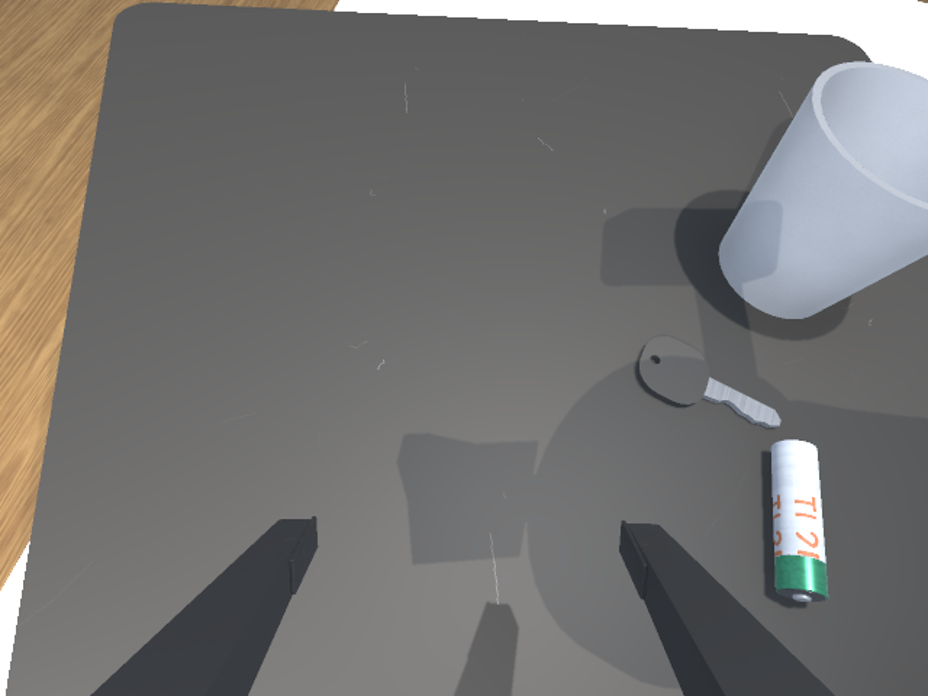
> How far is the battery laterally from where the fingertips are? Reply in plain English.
That's 0.106 metres right.
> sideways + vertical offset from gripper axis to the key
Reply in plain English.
Translate 0.084 metres right and 0.007 metres up.
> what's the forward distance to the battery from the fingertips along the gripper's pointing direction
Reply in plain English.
That'd be 0.057 metres.
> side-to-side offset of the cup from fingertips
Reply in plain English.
I'd say 0.117 metres right.
